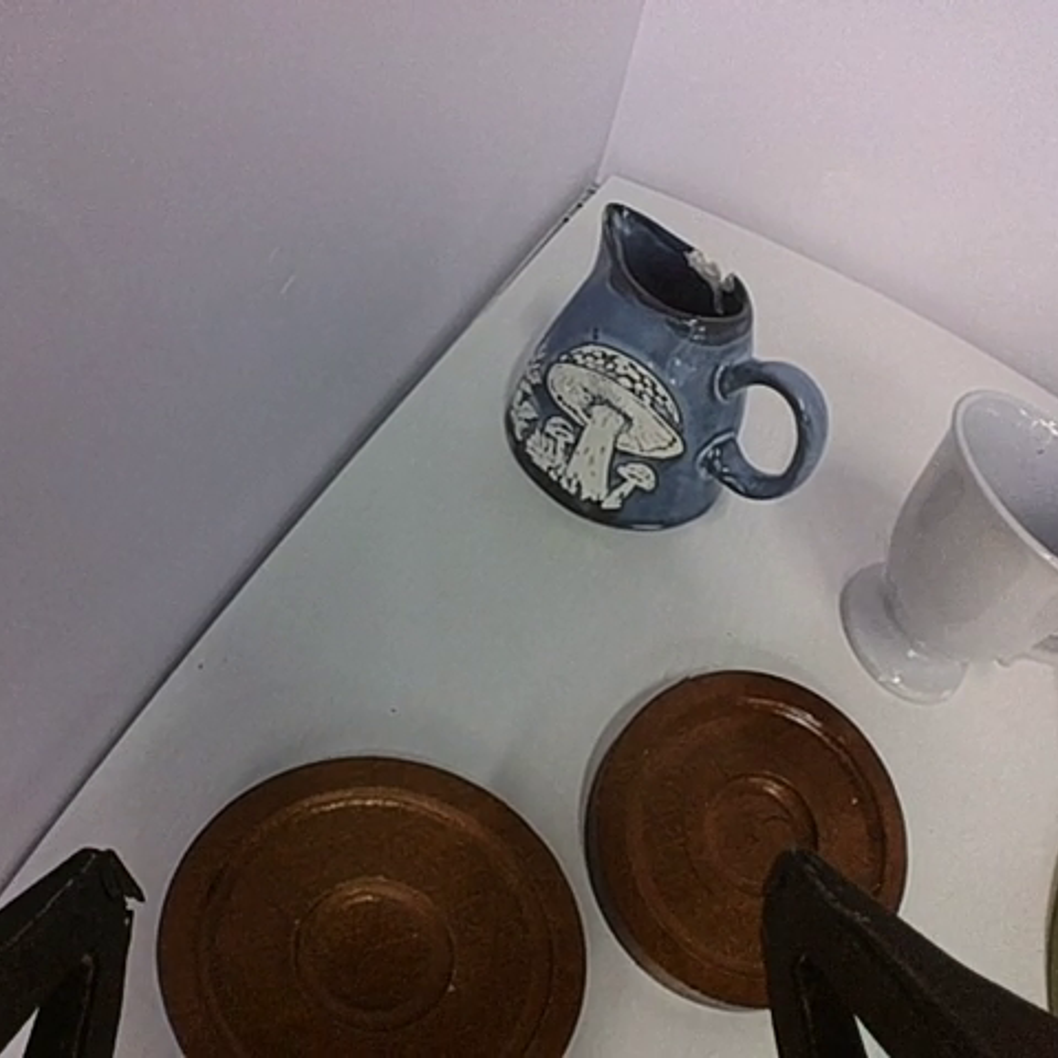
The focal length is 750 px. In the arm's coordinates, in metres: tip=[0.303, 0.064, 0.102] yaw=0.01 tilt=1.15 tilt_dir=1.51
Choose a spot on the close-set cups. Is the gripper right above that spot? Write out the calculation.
Close-set cups: pixel (638, 408)
Going straight down, the gripper lands at: (389, 971)
Gap right in the picture: about 0.073 m
Gap up in the picture: about 0.168 m
Picture right, in the arm's axes = (cos(yaw), sin(yaw)) = (cos(0.01), sin(0.01)) = (1.000, 0.010)
Picture up, in the arm's axes = (-sin(yaw), cos(yaw)) = (-0.010, 1.000)
Move = gap right * picture right + gap up * picture up = 0.073 * (1.000, 0.010) + 0.168 * (-0.010, 1.000) = (0.071, 0.169) m
Goal = tip + move = (0.303, 0.064) + (0.071, 0.169) = (0.374, 0.233) m
Distance to move = sqrt(0.071^2 + 0.169^2) = 0.183 m
Lined up (within 0.02 m)? 0.183 >= 0.02, so no
